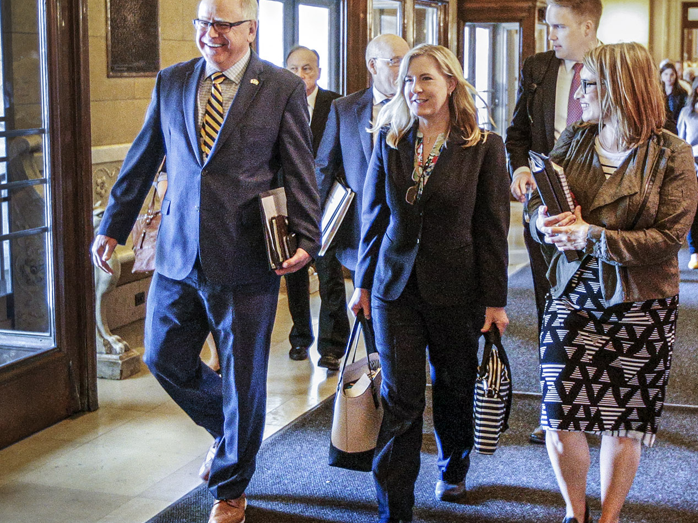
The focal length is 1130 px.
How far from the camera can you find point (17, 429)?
4974 millimetres

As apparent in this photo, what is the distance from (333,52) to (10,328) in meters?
3.81

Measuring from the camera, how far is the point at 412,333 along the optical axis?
3764mm

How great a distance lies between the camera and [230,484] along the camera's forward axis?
155 inches

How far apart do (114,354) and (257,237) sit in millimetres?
2428

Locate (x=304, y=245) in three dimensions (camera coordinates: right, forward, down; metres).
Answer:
(-0.15, 3.86, -0.06)

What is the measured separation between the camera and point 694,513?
13.2 ft

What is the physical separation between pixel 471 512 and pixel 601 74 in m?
1.67

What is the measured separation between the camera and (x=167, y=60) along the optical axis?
24.3ft

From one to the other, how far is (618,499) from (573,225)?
91 centimetres

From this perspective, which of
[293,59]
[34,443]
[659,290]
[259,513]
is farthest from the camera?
[293,59]

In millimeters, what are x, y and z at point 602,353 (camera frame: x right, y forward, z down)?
(772, 3410, 281)

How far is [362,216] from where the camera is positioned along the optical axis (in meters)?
3.92

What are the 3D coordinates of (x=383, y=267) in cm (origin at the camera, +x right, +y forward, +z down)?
(12, 379, 2)

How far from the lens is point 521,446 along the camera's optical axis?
4840 millimetres

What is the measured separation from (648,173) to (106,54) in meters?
4.30

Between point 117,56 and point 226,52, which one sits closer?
point 226,52

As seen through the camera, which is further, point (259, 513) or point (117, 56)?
point (117, 56)

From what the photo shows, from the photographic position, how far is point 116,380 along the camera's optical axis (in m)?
5.95

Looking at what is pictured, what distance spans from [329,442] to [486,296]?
4.58 feet

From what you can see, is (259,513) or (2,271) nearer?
(259,513)

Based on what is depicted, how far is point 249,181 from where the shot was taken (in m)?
3.83

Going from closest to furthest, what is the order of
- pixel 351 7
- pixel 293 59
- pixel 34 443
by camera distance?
pixel 34 443 < pixel 293 59 < pixel 351 7
